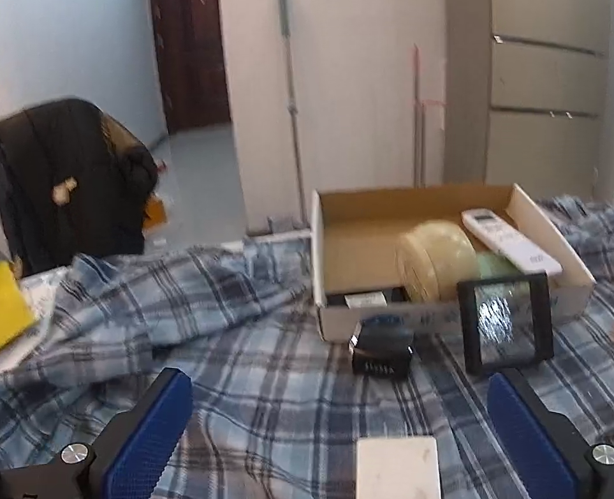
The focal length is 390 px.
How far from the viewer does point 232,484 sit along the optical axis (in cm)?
20.3

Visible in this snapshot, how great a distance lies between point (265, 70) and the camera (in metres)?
1.523

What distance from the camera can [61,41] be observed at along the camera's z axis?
6.487 ft

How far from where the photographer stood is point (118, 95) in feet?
9.750

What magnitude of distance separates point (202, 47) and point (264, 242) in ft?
13.256

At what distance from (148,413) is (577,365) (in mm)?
299

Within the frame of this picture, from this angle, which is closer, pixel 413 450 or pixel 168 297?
pixel 413 450

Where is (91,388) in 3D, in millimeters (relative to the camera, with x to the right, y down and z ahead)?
(-170, 106, 259)

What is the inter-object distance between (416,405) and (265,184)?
5.321 feet

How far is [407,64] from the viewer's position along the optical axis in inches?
59.39

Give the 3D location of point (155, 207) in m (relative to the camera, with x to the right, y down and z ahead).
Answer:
(-0.896, -0.248, 2.182)

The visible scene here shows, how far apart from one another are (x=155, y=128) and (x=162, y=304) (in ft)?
13.355

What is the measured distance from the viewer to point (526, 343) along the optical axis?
0.252 m

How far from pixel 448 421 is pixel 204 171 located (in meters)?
2.964

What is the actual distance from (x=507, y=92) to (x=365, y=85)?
629mm

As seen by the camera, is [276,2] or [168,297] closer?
[168,297]

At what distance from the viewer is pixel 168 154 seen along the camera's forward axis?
352.0 centimetres

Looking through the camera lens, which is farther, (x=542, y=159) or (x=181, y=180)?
(x=181, y=180)

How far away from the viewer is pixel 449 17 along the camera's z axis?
134.9 centimetres

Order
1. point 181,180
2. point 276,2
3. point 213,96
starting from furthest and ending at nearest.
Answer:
point 213,96 > point 181,180 > point 276,2

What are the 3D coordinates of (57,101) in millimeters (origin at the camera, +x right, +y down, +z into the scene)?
(-911, -536, 1136)

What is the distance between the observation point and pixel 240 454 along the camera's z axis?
20.2cm

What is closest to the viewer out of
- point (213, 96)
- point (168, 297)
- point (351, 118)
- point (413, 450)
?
point (413, 450)
